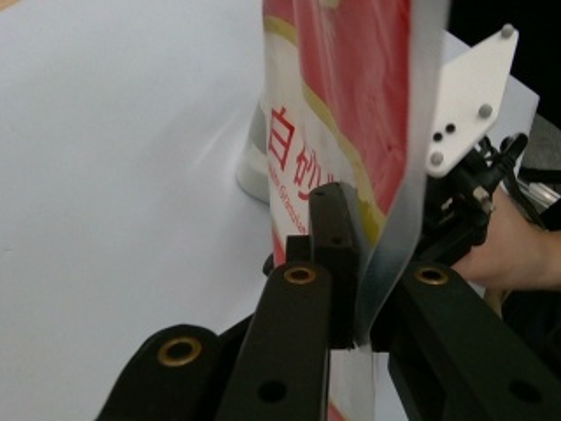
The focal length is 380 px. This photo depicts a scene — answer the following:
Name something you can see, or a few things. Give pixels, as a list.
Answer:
- bag (344, 142)

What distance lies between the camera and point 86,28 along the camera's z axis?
0.360 meters

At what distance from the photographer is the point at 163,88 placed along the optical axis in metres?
0.353

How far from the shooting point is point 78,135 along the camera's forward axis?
31.4 centimetres

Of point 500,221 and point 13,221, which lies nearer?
point 500,221

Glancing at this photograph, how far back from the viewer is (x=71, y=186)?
0.971 ft

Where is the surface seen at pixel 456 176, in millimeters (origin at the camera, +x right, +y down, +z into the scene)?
(85, -16, 177)

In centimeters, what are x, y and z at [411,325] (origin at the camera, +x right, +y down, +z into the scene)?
(2.4, 2.1, 6.8)

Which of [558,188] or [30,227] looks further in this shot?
[558,188]

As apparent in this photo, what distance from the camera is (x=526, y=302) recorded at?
353mm

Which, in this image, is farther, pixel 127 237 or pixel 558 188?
pixel 558 188

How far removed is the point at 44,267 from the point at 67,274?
1.5 cm

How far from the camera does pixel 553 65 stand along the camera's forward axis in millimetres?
1083

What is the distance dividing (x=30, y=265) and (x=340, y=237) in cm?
26.0

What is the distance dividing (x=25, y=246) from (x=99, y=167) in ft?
0.250

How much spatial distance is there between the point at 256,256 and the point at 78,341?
0.134m

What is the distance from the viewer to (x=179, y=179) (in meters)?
0.320

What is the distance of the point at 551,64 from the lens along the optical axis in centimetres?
107.9
